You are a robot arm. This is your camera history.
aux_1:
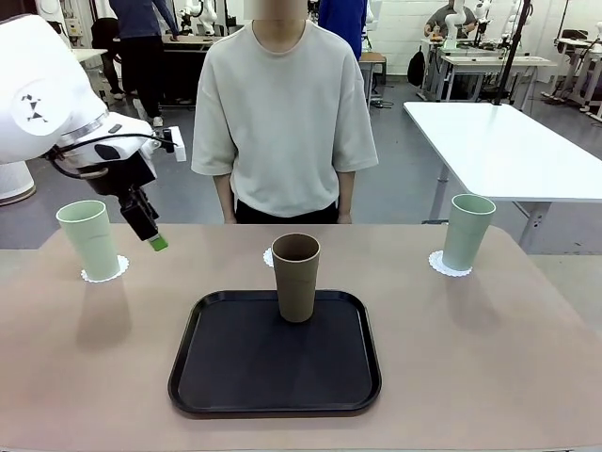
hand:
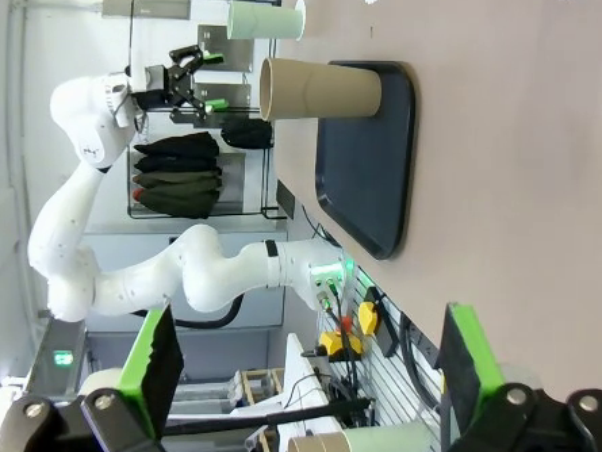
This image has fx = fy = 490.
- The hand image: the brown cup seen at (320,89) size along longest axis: 17 centimeters
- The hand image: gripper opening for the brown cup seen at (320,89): 7 centimeters
